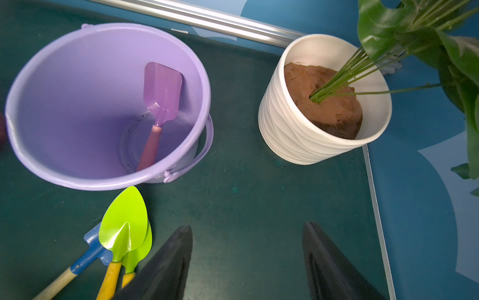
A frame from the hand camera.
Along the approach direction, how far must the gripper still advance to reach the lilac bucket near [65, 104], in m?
0.163 meters ahead.

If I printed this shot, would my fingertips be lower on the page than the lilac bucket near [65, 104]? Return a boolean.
True.

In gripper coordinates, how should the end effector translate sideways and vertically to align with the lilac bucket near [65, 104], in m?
It's 0.246 meters left and 0.028 meters up in the gripper's frame.

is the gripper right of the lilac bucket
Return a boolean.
True

